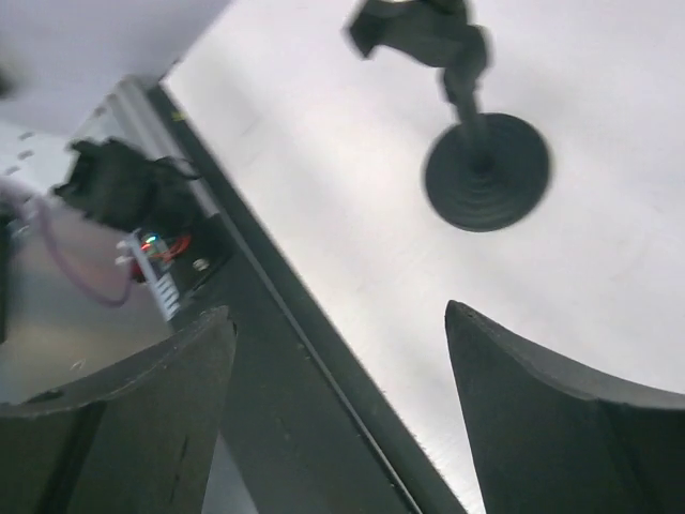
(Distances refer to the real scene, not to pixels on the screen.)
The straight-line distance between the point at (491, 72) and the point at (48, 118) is 68.9 centimetres.
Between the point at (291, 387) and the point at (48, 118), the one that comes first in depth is the point at (291, 387).
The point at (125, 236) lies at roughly 57.4 centimetres from the camera.
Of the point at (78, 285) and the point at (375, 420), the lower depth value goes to the point at (375, 420).
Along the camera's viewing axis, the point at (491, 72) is 40.9 centimetres out.
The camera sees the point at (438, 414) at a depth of 35.1 centimetres.
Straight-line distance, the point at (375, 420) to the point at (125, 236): 42.5 centimetres.
